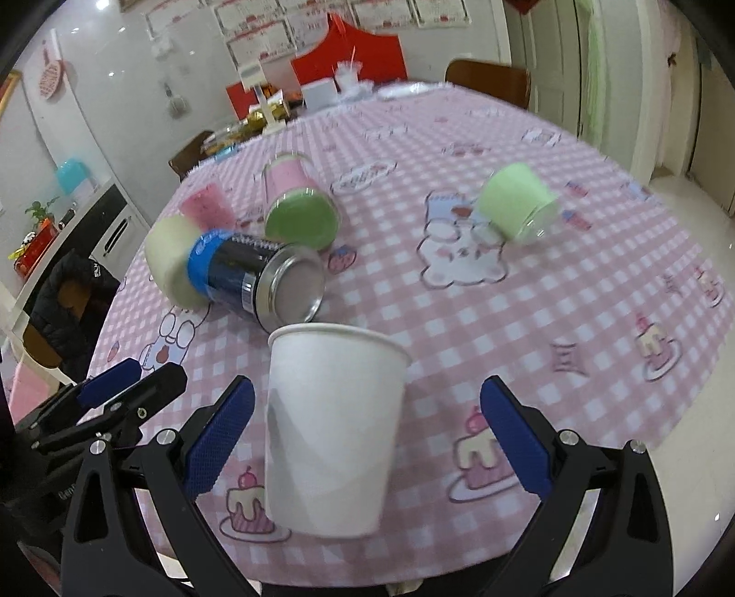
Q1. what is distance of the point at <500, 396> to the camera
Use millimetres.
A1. It's 93 mm away.

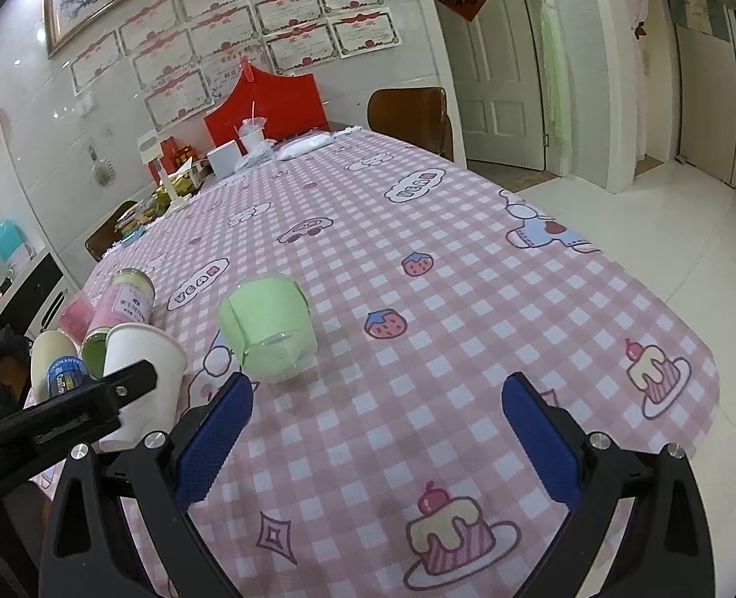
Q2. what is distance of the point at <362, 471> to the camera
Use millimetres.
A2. It's 142 mm away.

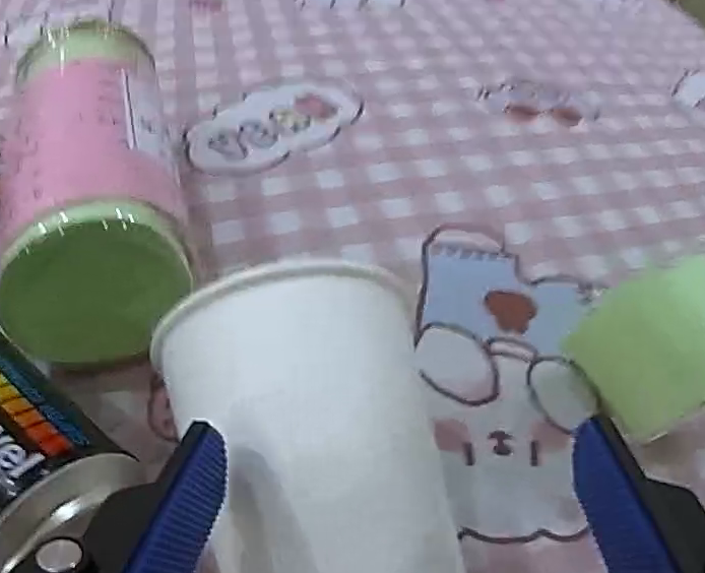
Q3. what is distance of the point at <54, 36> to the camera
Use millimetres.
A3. It's 228 mm away.

